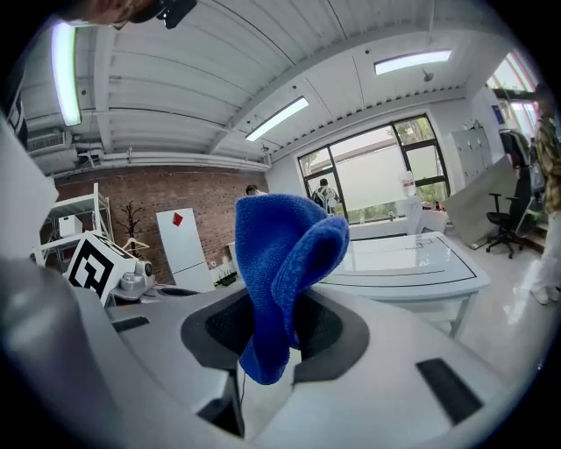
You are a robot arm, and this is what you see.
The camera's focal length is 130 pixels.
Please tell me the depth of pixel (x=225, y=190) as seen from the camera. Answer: 3.00 meters
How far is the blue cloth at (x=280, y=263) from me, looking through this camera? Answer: 0.07 meters
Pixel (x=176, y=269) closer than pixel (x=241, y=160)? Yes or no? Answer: yes
